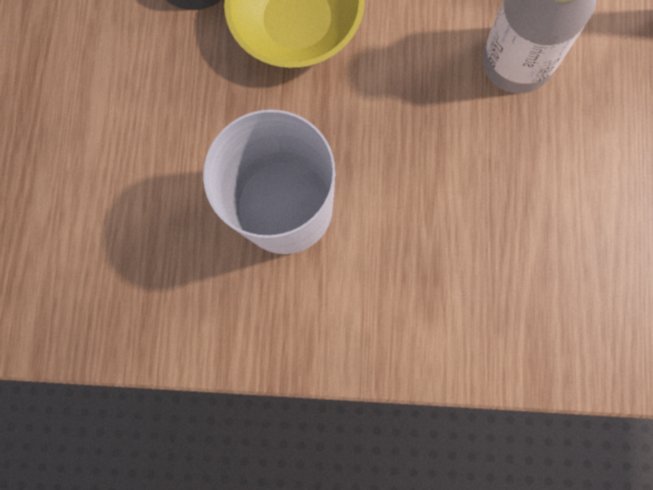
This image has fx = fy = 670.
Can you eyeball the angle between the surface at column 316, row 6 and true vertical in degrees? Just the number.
90

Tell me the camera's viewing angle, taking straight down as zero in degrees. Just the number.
10

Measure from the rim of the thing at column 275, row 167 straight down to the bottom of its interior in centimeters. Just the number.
7.1

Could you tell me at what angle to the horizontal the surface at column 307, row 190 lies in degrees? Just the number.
0

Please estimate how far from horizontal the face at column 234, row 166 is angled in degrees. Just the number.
87

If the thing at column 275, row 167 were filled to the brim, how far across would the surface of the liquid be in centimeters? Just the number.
6.3

